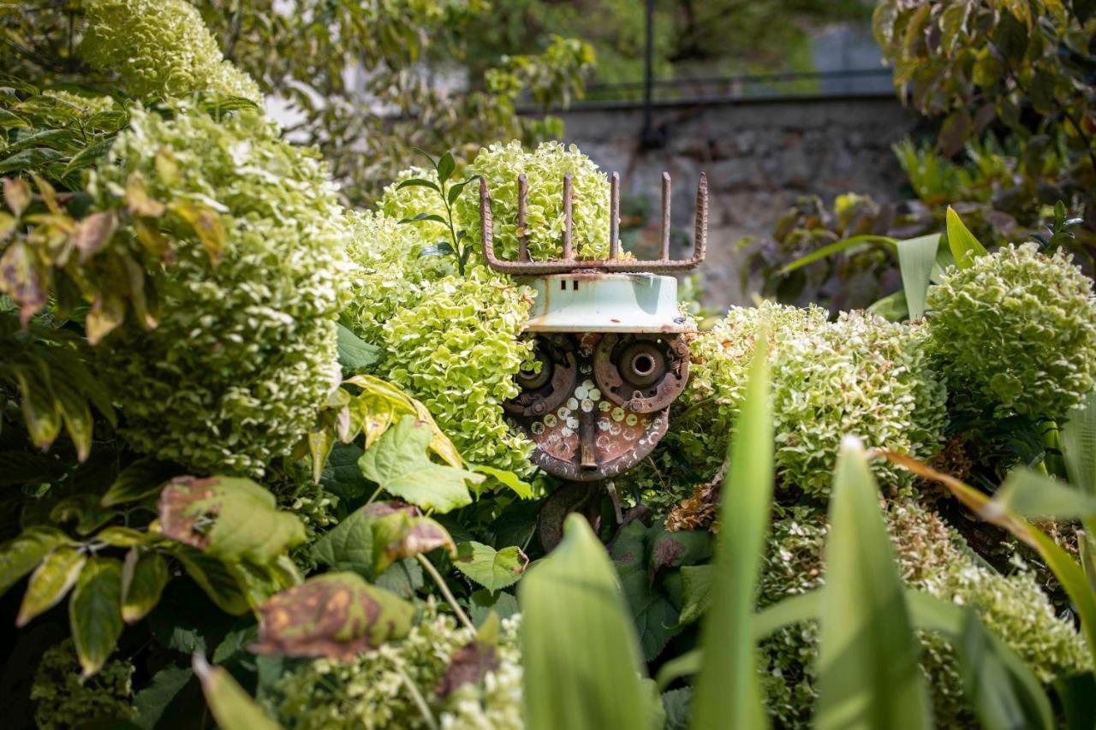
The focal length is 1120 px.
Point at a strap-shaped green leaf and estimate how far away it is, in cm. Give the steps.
Position in the image: (738, 565)
Opposite edges: (721, 726), (764, 331)
Span in the image = √((764 − 721)² + (726 − 331)²) = 397 px
Physical span ≈ 29.1 cm
Distance from the camera = focal length × physical span / span in the image = 1120 × 29.1 / 397 = 82.1 cm
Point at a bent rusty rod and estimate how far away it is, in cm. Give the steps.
Position in the image: (614, 236)
Opposite edges: (480, 238), (705, 234)
Span in the image = √((705 − 480)² + (238 − 234)²) = 225 px
Physical span ≈ 24.1 cm
Distance from the camera = focal length × physical span / span in the image = 1120 × 24.1 / 225 = 120.0 cm
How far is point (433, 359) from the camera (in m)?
1.157
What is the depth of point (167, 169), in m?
0.904
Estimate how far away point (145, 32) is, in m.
1.405
